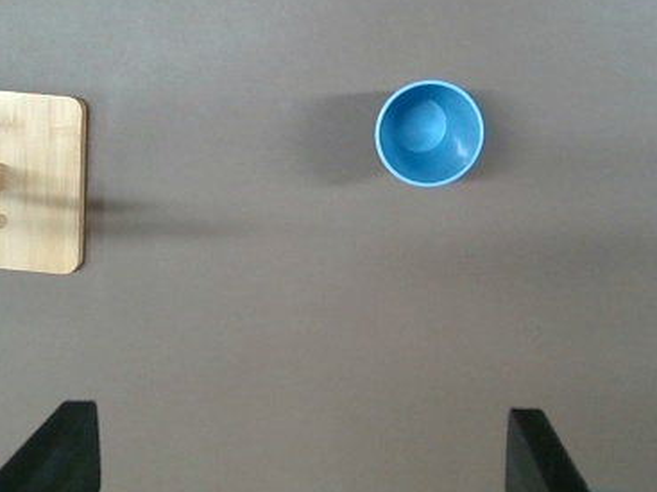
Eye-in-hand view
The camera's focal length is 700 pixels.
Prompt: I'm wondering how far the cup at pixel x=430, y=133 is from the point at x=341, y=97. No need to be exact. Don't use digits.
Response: Eight centimetres

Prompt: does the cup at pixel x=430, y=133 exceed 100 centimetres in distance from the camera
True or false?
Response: False

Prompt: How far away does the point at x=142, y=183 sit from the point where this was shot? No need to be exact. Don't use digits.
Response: Sixty-two centimetres

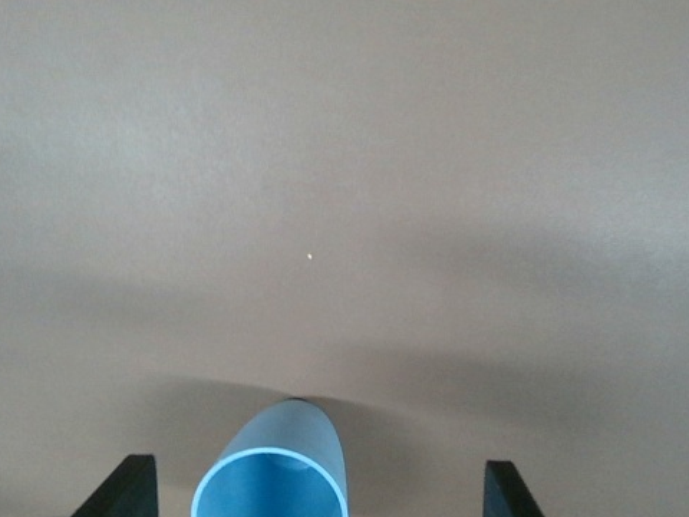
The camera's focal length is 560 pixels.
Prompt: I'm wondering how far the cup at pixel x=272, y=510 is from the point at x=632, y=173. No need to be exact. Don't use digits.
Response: Thirty-one centimetres

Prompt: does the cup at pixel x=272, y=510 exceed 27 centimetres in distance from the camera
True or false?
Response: True

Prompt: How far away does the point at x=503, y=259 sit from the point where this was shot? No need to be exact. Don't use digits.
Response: Thirty-six centimetres

